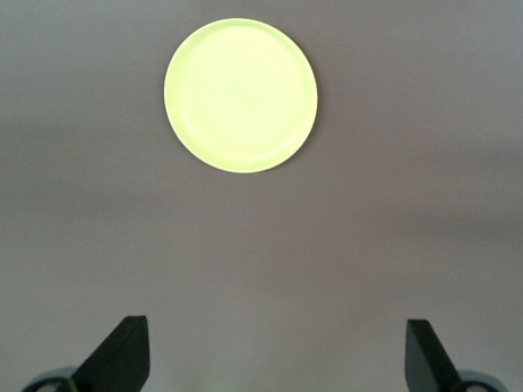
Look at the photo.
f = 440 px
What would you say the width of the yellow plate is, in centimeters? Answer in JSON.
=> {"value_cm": 18.7}
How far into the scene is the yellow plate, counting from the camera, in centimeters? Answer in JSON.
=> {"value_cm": 54.4}
